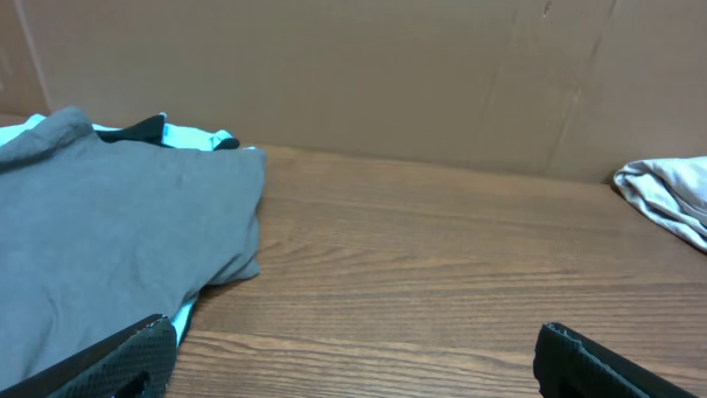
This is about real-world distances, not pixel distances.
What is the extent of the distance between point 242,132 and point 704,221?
68.9cm

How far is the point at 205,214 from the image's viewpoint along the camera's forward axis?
1.196ft

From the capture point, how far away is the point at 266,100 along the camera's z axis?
582 millimetres

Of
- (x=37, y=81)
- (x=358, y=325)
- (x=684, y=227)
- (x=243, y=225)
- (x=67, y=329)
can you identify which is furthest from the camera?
(x=37, y=81)

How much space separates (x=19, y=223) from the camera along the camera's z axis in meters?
0.31

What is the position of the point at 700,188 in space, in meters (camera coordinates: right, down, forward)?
(0.499, -0.015, 0.533)

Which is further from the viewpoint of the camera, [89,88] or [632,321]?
[89,88]

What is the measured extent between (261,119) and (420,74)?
254mm

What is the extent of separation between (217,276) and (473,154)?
478 mm

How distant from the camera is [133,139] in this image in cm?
49.2

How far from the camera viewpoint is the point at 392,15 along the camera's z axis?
20.76 inches

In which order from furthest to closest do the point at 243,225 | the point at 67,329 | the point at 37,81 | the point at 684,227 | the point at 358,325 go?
the point at 37,81 > the point at 684,227 > the point at 243,225 > the point at 358,325 > the point at 67,329

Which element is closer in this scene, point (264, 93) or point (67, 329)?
point (67, 329)

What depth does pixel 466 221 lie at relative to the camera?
1.602ft

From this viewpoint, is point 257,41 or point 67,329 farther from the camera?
point 257,41

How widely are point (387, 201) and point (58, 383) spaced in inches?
18.02

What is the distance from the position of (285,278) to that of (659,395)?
31.8 cm

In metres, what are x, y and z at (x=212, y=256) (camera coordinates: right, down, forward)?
(-0.115, 0.047, 0.312)

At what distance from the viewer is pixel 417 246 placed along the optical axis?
42.5 centimetres

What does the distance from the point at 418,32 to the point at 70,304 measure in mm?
506

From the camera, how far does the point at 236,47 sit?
542 mm

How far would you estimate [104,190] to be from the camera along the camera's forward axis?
1.234 ft

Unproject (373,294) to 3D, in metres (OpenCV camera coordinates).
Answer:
(0.019, 0.089, 0.350)
